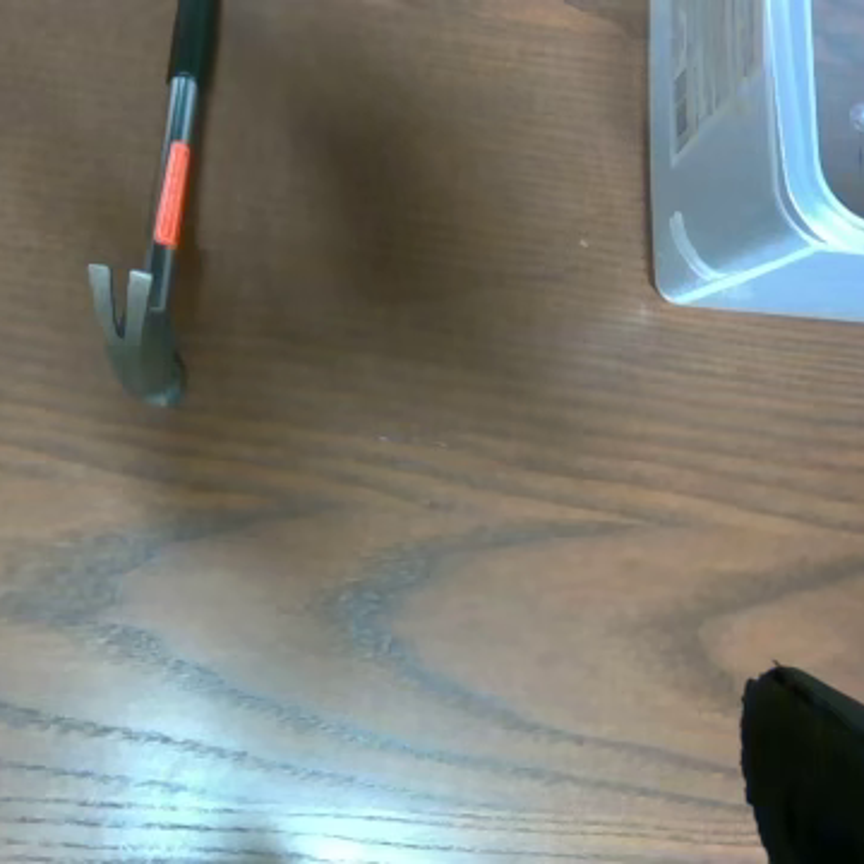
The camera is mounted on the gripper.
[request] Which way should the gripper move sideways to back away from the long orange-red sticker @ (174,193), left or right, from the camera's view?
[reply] right
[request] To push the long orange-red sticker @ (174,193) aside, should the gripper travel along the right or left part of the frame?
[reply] left
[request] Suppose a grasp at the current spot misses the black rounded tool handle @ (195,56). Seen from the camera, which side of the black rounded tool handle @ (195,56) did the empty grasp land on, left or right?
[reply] right
